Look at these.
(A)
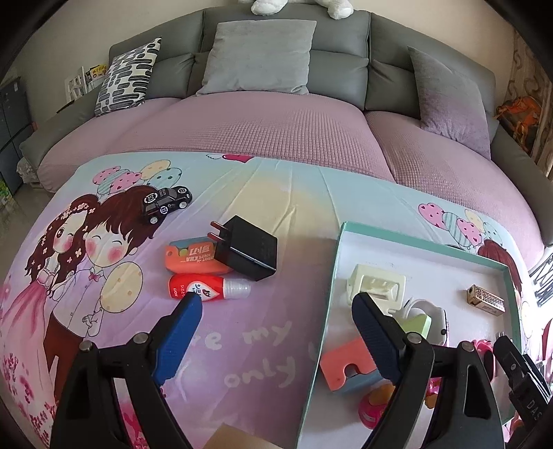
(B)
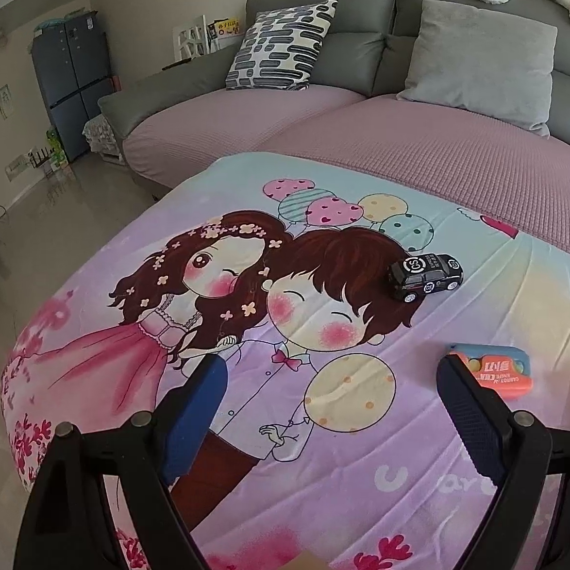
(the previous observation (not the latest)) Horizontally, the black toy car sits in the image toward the left.
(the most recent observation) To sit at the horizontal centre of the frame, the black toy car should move left.
